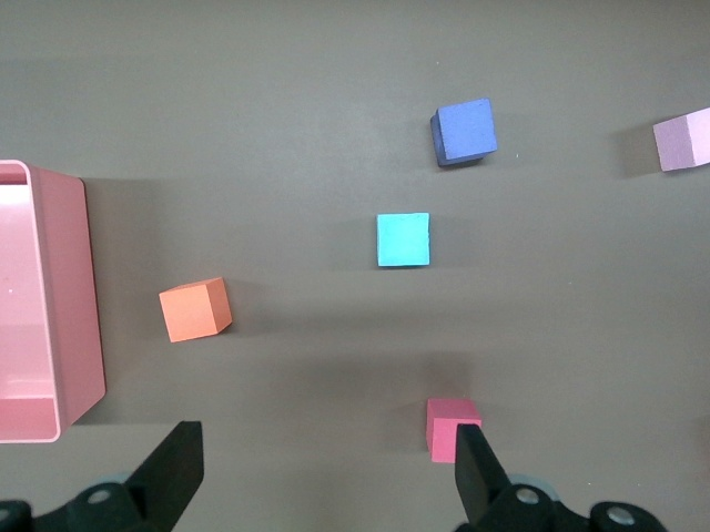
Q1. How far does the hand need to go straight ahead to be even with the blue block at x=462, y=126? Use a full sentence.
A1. The fingertips would come level with the blue block at x=462, y=126 after a forward move of 33.5 cm.

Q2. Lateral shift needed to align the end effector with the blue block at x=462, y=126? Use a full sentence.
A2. The side offset from the fingertips to the blue block at x=462, y=126 works out to 12.6 cm right.

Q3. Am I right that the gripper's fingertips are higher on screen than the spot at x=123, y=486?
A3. Yes.

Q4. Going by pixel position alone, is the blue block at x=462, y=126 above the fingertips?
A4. Yes.

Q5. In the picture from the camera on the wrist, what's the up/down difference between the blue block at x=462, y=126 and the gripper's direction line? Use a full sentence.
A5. Viewed through the wrist-mounted camera, the blue block at x=462, y=126 is displaced vertically from the gripper's boresight by 19.5 cm up.

